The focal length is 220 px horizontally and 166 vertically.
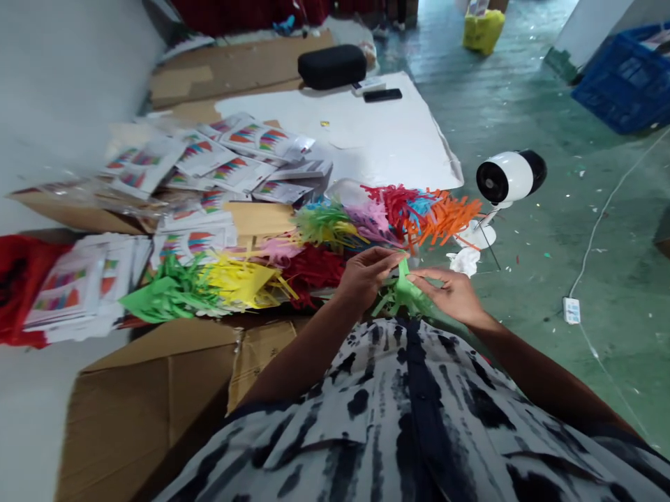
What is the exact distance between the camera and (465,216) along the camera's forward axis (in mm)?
588

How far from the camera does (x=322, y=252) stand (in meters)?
0.639

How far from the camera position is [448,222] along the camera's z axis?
1.959 feet

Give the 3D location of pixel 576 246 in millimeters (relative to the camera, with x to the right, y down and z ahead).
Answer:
(1672, -48, 1184)

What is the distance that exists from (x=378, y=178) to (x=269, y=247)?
455 mm

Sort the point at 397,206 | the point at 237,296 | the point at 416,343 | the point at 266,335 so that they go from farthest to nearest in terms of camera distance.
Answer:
the point at 266,335 > the point at 237,296 > the point at 397,206 > the point at 416,343

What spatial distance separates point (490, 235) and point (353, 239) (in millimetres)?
1193

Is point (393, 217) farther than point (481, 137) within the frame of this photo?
No

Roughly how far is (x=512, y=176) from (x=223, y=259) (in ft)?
3.629

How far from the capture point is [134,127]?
0.857m

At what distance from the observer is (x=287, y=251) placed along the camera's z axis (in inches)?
26.00

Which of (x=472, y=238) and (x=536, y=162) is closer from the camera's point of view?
(x=536, y=162)

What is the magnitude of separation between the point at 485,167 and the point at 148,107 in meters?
1.447

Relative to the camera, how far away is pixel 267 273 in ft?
2.158

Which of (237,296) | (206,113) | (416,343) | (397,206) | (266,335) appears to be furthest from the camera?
(206,113)

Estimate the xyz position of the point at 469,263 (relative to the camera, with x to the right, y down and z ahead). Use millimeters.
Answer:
(365, 46, 532)

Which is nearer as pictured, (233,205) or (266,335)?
(233,205)

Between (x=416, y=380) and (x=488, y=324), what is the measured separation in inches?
5.39

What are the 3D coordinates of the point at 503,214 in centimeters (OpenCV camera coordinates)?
(130.7, -38.8, 145.8)

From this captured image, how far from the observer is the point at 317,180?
755mm

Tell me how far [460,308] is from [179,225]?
838 mm

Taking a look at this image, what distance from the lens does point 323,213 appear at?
622 mm

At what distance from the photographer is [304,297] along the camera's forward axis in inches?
25.27
